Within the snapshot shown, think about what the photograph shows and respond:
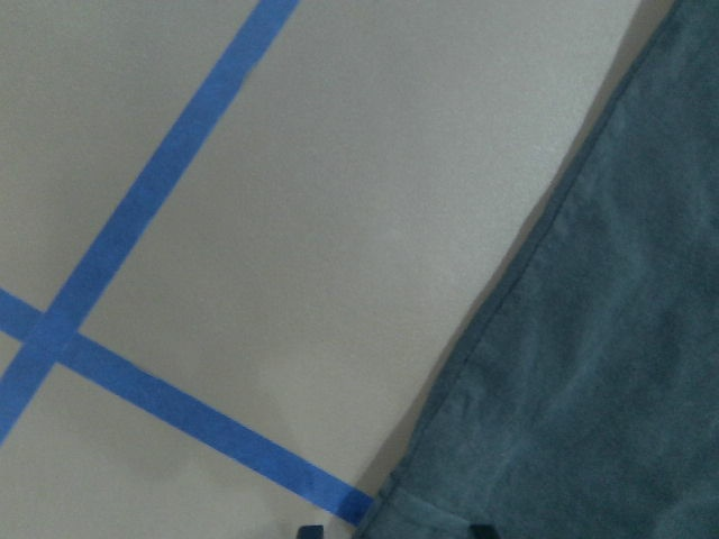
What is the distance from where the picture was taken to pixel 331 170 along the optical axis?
162 millimetres

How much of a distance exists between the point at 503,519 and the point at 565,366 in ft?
0.17

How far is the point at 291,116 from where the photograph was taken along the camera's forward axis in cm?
16.0

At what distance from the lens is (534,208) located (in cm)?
17.3

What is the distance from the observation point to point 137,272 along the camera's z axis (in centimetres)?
15.2

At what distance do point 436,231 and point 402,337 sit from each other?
0.04m

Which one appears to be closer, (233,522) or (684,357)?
(233,522)

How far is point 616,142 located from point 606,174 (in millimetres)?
12

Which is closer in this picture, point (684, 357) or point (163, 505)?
point (163, 505)

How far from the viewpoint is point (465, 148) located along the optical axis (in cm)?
16.9

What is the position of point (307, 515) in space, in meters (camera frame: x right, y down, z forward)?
(-0.016, 0.074, 0.159)

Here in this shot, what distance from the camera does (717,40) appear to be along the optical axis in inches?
7.23

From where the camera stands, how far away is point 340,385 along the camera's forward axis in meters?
0.16

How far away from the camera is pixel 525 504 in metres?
0.17

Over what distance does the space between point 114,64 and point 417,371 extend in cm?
12.9

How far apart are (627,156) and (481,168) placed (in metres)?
0.05

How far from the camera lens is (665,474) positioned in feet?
0.58

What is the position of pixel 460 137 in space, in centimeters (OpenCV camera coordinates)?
(3.2, -4.4, 16.9)

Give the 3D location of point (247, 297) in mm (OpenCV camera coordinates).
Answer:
(-34, 7, 157)

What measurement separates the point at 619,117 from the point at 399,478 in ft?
0.46
